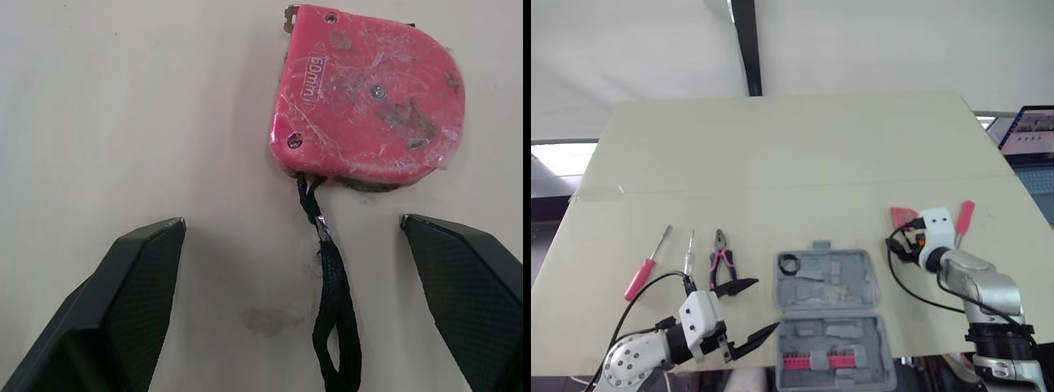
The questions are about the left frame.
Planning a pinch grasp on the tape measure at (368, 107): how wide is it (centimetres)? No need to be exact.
6
